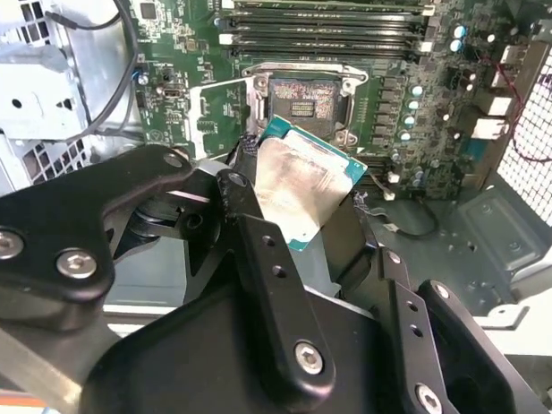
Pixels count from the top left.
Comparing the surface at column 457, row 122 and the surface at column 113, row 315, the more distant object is the surface at column 457, row 122.
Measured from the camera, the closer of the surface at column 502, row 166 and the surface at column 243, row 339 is the surface at column 243, row 339.
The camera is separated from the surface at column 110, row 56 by twelve inches.
